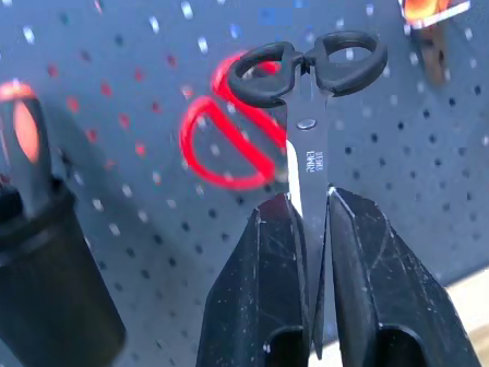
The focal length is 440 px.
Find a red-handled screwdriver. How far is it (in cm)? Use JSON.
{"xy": [19, 114], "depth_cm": 25.4}
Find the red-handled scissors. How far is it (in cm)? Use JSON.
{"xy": [203, 106], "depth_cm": 30.0}
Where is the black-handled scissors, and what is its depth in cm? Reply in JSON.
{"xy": [338, 79], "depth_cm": 14.1}
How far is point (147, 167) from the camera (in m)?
0.310
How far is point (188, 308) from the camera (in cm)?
36.6
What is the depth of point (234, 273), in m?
0.074
